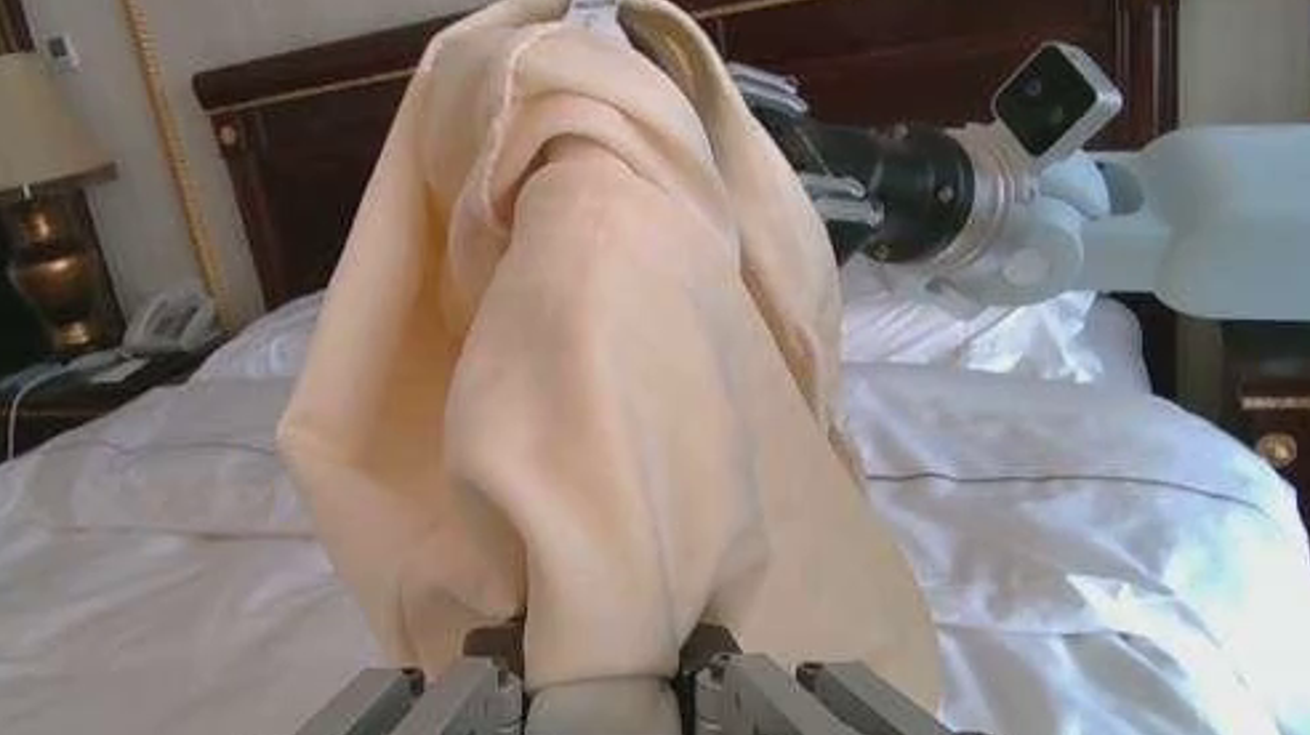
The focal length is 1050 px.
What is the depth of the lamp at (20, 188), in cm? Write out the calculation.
True size ≈ 57.7 cm
Opposite edges: (16, 54), (25, 298)
Size in pixels = √((25 - 16)² + (298 - 54)²) = 244 px
Distance = focal length · true size / size in pixels = 1050 · 57.7 / 244 = 248.3 cm
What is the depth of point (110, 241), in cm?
281.7
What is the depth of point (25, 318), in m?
3.510
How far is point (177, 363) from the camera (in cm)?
234.5
